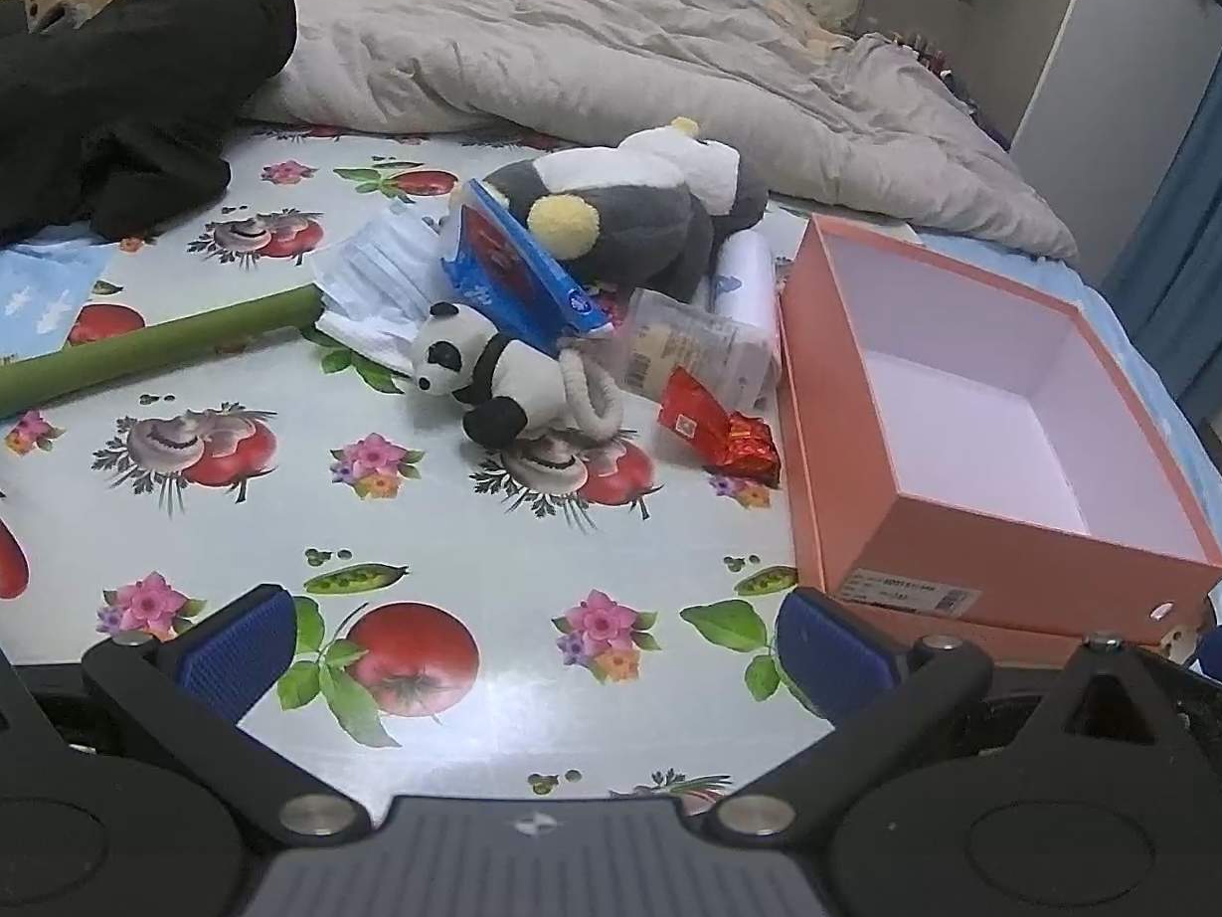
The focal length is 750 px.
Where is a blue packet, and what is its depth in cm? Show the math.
Location: (493, 261)
Endpoints: (449, 215), (565, 339)
Size in the image = sqrt((565 - 449)**2 + (339 - 215)**2) = 170 px
True size ~ 12.3 cm
Depth = focal length * true size / size in the image = 750 * 12.3 / 170 = 54.3 cm
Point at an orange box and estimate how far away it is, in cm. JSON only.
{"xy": [979, 471], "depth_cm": 56.8}
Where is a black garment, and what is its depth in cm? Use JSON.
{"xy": [7, 134], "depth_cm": 53.8}
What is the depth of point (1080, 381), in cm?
57.5
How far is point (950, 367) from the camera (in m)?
0.67
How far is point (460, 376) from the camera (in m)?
0.49
